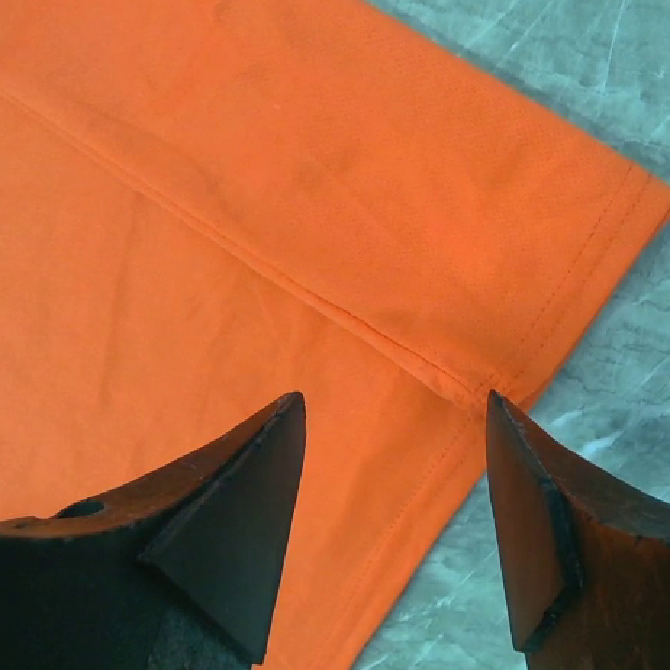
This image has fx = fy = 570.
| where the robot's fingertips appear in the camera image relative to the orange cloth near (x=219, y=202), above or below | below |
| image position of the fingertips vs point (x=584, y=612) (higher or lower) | higher |
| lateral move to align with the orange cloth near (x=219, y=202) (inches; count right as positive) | -2.7 |
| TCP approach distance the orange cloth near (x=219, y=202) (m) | 0.098 |
